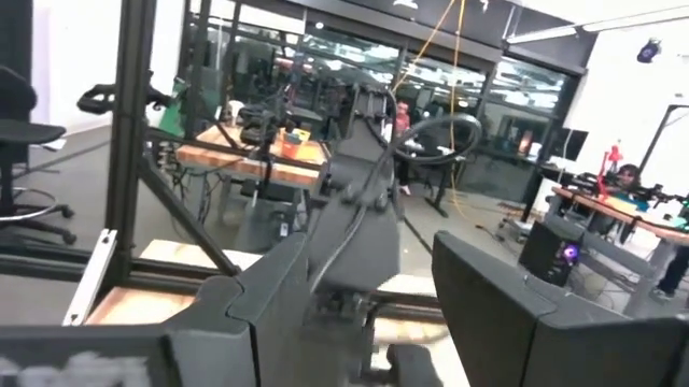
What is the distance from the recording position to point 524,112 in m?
5.08

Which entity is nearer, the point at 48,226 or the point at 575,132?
the point at 48,226

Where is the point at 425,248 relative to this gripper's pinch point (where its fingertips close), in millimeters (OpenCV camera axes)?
(811, 567, 3354)

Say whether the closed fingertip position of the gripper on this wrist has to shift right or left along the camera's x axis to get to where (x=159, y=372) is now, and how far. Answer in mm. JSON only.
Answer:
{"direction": "left", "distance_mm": 29}

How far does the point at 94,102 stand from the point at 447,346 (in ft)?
4.86

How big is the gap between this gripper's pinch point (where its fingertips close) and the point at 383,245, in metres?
0.14

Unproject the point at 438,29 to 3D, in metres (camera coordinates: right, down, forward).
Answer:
(1.261, -2.104, 4.572)

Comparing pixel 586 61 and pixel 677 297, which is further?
pixel 586 61

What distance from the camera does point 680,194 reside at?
3.14m

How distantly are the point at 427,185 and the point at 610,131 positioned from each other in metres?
2.34

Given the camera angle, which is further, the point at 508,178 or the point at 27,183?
the point at 508,178

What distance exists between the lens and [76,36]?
3.13 meters

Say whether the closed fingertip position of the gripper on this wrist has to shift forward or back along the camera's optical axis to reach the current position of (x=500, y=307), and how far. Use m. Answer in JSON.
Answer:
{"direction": "back", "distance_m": 0.039}

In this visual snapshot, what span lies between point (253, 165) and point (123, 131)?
1071mm

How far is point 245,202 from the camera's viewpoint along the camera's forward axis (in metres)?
3.01

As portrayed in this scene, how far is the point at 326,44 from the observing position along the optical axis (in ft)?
14.84

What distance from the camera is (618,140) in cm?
386.3

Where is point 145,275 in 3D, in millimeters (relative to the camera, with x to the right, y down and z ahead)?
(-352, 154, 623)

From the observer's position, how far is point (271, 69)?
428.3 cm

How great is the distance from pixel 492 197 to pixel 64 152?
17.946 ft

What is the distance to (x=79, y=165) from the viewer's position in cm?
316.6

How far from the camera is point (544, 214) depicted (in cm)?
383.7

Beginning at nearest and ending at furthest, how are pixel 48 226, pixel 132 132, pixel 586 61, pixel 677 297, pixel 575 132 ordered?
pixel 132 132 < pixel 48 226 < pixel 677 297 < pixel 575 132 < pixel 586 61

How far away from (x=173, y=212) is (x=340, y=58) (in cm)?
439.6

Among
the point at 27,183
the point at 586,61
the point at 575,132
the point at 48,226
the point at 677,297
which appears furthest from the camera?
the point at 586,61

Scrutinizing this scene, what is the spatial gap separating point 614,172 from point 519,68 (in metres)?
2.18

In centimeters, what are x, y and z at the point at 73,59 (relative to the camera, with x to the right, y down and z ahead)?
(-244.4, -118.3, 314.8)
